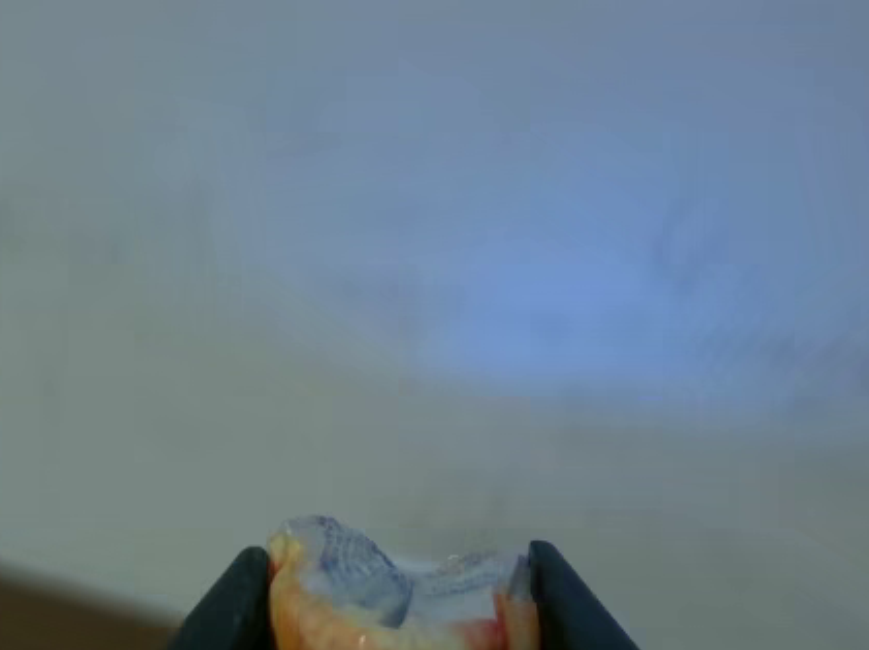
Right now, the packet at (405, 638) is 2.2 cm from the gripper tips.
